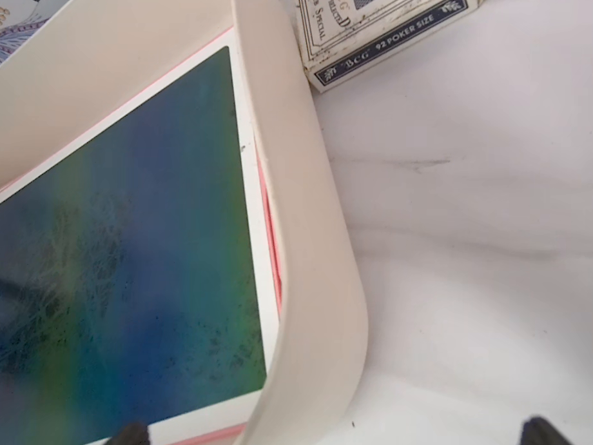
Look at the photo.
> Determine whether the spot at x=47, y=292 or the spot at x=485, y=382 is closer to the camera.
spot at x=485, y=382
> The blue-green screen near x=107, y=267 to the spot at x=160, y=73, how far? Report lengths in cm. Digits only.
11.3
> How far is the blue-green screen near x=107, y=267 from me, looking through this camera? Report lengths in cm. Digits only.
23.8
> For my depth test, please say which of the spot at x=160, y=73 and the spot at x=558, y=225 is the farther object.
spot at x=160, y=73
